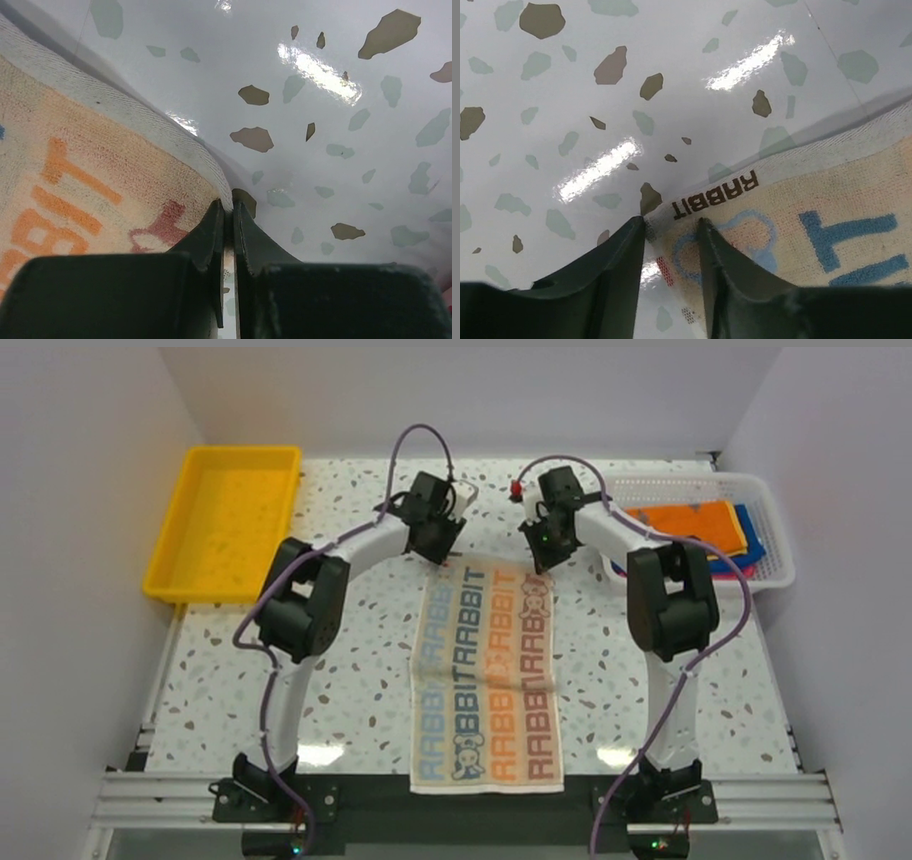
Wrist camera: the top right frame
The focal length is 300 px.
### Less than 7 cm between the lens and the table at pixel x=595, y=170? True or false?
False

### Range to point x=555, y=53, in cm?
13.9 cm

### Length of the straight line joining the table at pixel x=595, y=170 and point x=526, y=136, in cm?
3.8 cm

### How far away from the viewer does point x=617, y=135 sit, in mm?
145 mm

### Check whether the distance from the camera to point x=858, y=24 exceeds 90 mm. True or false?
True

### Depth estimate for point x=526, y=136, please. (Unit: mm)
147 mm

